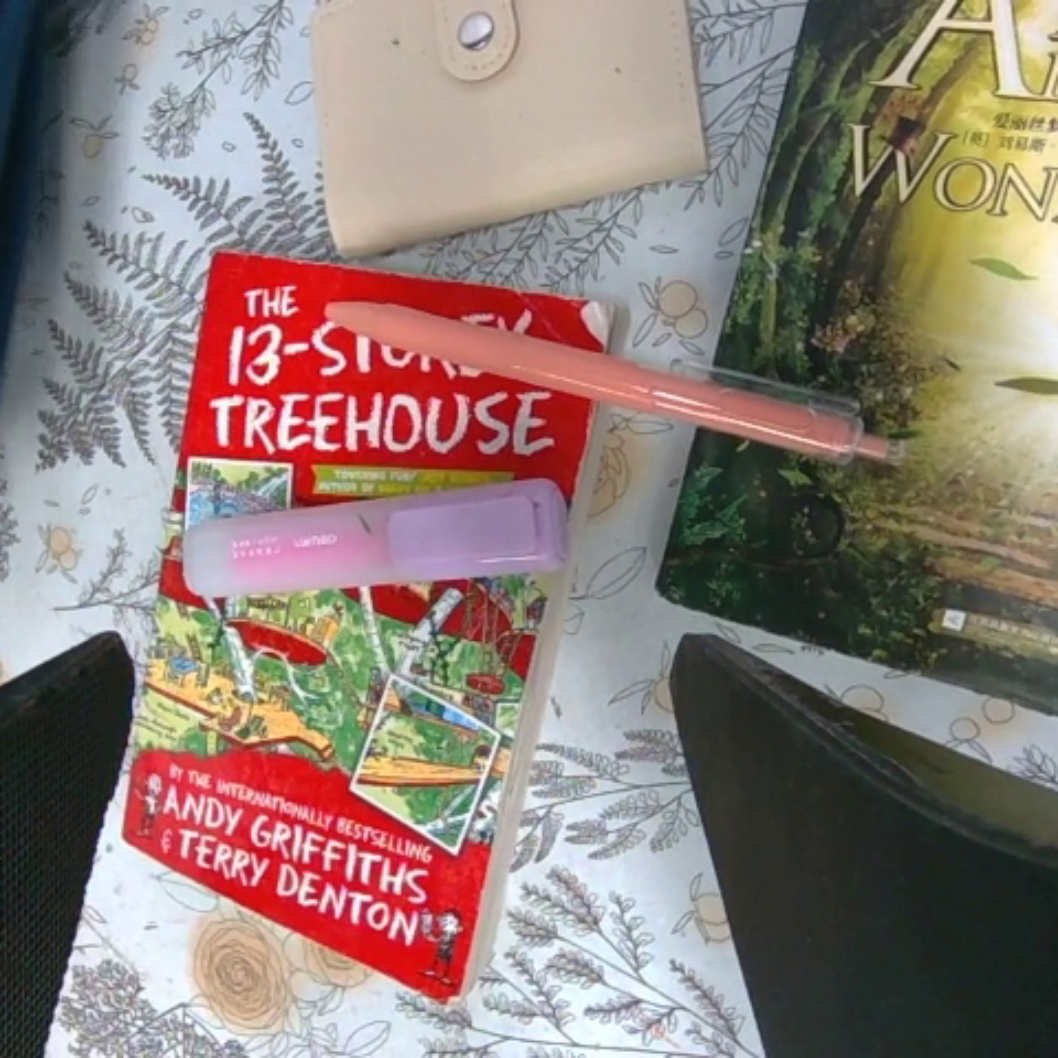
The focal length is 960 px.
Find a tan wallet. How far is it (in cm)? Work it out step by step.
Location: (508, 109)
Opposite edges: (320, 130), (698, 95)
Apparent size = √((698 − 320)² + (130 − 95)²) = 380 px
Real size ≈ 10.4 cm
Depth = focal length × real size / apparent size = 960 × 10.4 / 380 = 26.3 cm
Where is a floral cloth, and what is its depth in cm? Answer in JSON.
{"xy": [177, 175], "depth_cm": 31.6}
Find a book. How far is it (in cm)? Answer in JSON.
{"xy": [340, 710], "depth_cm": 28.2}
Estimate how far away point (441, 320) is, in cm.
24.7
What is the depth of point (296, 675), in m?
0.288
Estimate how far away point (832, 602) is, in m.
0.231
